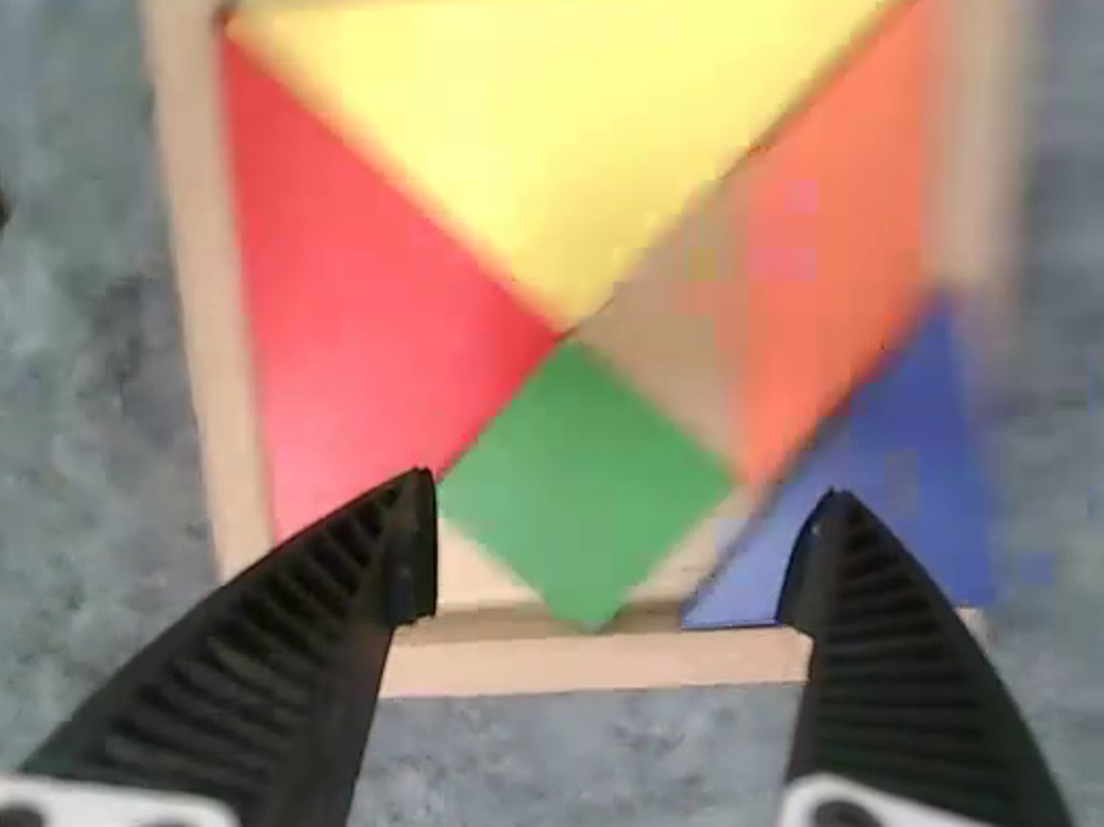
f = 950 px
Shifting the green square near x=578, y=485 onto where the blue triangle near x=904, y=445 is means going, along the camera's axes, 2 inches to the right, 0 inches up and 0 inches back.
Horizontal move in the image needed to bring the red triangle near x=390, y=347 to the blue triangle near x=904, y=445: right.
In image terms, the vertical direction the red triangle near x=390, y=347 must move to reach the green square is down.
Since the blue triangle near x=904, y=445 won't move, the yellow triangle near x=550, y=111 must go to the right in the image to meet it.
